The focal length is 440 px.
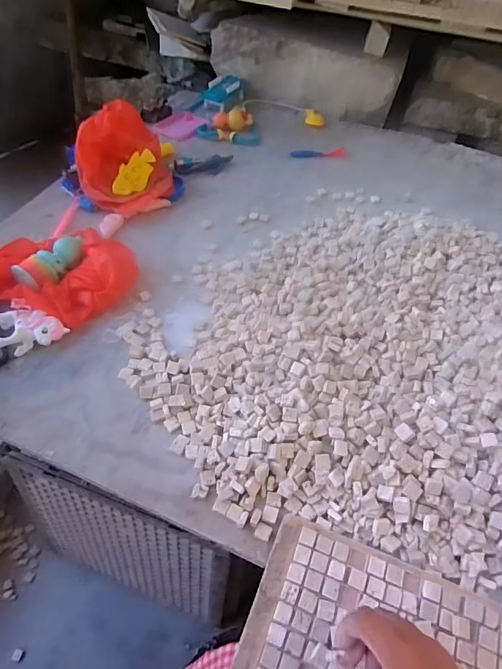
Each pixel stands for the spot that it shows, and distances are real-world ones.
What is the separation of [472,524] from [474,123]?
993 millimetres

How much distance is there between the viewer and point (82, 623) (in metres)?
0.824

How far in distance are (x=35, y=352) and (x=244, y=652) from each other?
1.438 ft

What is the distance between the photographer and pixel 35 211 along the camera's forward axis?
0.820 m

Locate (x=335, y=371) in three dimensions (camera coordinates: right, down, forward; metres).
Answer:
(0.107, 0.047, 0.550)

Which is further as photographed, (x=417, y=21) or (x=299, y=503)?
(x=417, y=21)

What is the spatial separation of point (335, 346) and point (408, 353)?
9.6cm

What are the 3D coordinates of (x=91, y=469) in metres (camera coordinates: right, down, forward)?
(-0.182, 0.154, 0.501)

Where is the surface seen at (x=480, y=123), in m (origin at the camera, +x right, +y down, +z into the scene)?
(0.557, -0.513, 1.056)

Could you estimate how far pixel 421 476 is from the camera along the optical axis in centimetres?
45.8

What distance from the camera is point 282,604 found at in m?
0.411

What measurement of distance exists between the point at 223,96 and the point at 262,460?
2.950 ft

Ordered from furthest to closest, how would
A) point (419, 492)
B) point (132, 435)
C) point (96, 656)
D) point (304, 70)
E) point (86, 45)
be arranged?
point (86, 45), point (304, 70), point (96, 656), point (132, 435), point (419, 492)

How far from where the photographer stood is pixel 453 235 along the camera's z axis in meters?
0.696

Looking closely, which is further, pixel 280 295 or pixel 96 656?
pixel 96 656

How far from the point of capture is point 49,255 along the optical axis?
65.4 centimetres

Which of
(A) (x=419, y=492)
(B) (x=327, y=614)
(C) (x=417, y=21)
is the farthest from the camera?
(C) (x=417, y=21)

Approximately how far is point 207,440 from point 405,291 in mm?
358

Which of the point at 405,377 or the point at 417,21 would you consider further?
the point at 417,21

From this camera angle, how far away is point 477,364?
0.540 meters

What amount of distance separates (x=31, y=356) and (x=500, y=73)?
1.197 meters

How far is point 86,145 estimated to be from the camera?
29.15 inches

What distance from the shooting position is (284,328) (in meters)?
0.588
